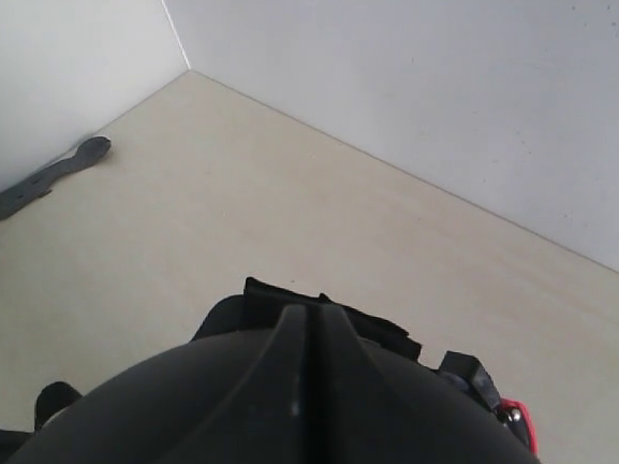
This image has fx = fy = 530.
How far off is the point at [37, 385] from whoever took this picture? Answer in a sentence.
The point at [37, 385] lies at roughly 0.550 metres from the camera.
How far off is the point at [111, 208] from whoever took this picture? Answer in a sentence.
The point at [111, 208] lies at roughly 0.703 metres from the camera.
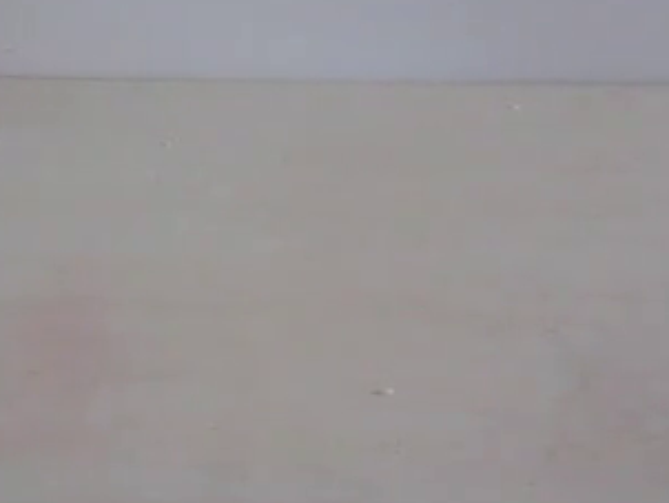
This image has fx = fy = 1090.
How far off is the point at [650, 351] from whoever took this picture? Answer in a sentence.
The point at [650, 351] lies at roughly 0.451 metres from the camera.
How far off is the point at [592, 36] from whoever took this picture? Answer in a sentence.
The point at [592, 36] lies at roughly 0.671 metres from the camera.
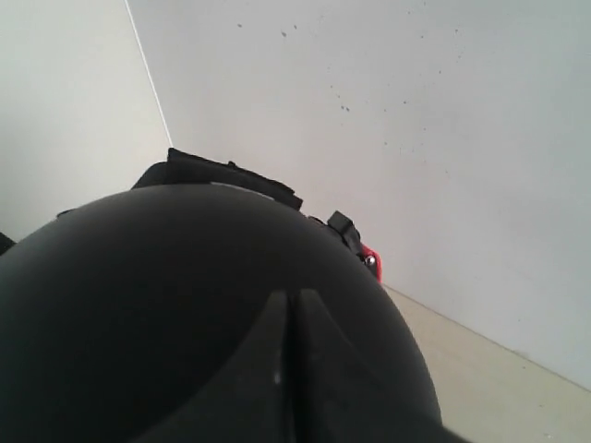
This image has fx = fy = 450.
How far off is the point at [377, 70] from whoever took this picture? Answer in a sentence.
The point at [377, 70] lies at roughly 0.568 metres from the camera.
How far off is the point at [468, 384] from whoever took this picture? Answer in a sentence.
The point at [468, 384] lies at roughly 0.636 metres from the camera.
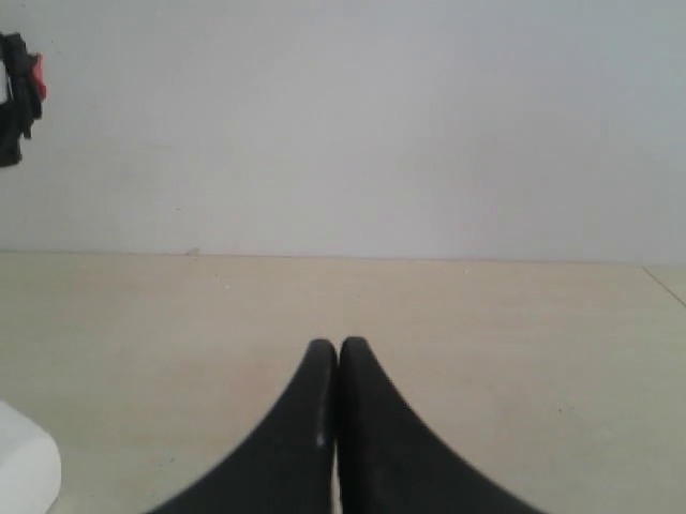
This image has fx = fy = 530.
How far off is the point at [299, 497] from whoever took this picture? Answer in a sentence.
The point at [299, 497] lies at roughly 0.061 metres from the camera.
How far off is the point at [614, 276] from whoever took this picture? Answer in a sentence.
The point at [614, 276] lies at roughly 0.665 metres from the camera.
